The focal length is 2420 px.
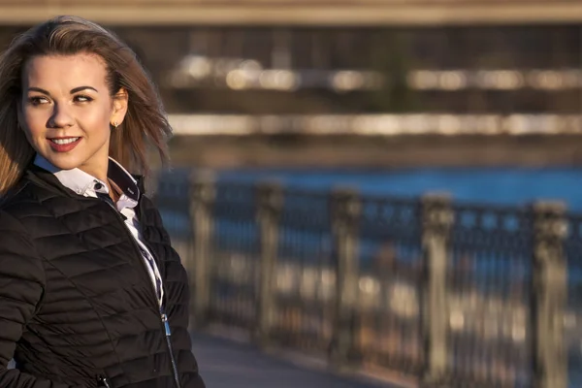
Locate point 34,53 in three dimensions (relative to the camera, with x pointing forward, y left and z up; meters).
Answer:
(4.23, 0.45, 0.24)

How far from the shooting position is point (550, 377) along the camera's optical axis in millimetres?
11828

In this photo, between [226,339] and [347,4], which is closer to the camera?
[226,339]

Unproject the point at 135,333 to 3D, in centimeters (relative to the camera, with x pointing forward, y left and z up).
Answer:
(414, 27, -24)

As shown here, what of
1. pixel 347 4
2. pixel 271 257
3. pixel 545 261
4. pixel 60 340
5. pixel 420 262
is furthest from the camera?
pixel 347 4

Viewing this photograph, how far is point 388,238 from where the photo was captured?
14.4 metres

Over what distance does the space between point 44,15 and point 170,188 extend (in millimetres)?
57279

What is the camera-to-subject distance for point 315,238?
16041 mm

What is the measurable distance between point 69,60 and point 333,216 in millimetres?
11303

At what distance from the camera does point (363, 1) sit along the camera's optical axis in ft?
256

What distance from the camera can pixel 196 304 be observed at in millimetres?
19554

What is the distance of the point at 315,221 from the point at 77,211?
38.8 feet

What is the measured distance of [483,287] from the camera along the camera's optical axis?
12.7 metres

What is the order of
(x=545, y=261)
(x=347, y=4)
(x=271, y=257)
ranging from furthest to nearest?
1. (x=347, y=4)
2. (x=271, y=257)
3. (x=545, y=261)

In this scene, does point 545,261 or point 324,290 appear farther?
point 324,290

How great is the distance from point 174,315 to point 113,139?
453mm

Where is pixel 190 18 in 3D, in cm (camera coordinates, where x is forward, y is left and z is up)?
(7862, 326, 568)

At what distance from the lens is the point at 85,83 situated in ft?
14.0

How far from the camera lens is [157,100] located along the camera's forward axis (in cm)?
466

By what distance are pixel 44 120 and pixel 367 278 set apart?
36.7 feet

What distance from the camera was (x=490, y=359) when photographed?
12.7m

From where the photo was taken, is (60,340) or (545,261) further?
(545,261)

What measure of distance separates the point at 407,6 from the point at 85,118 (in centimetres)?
7356
